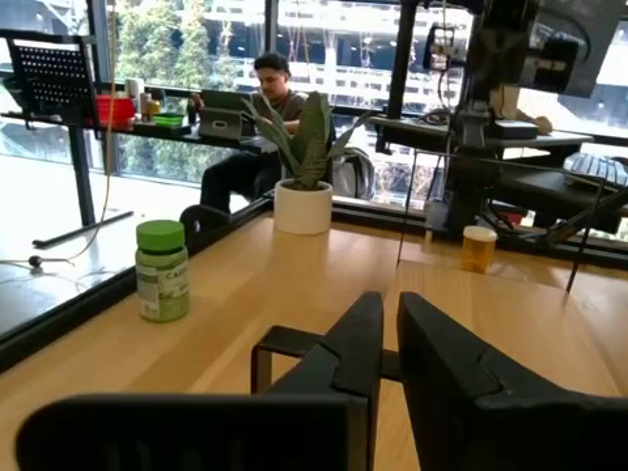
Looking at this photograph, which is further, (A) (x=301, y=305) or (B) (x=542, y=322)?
(A) (x=301, y=305)

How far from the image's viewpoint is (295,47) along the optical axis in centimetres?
294.8

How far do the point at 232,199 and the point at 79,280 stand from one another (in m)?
0.90

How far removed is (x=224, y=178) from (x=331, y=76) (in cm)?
109.3

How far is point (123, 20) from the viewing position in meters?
3.17

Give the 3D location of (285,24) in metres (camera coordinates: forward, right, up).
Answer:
(2.921, -0.187, 1.442)

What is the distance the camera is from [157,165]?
3459 mm

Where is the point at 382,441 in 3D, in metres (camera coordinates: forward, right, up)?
(0.258, 0.043, -0.128)

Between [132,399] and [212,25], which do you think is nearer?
[132,399]

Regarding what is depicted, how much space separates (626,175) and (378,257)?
24.61 inches

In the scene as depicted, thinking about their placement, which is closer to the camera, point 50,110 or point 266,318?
point 266,318

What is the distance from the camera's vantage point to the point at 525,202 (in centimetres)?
79.9

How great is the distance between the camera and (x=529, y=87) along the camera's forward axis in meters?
0.54

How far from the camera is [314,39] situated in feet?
9.49

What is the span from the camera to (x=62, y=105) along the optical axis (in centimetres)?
221.2

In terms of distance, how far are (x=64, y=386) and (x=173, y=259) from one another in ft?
0.45

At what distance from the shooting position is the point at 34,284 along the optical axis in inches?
90.36

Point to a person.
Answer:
(272,90)
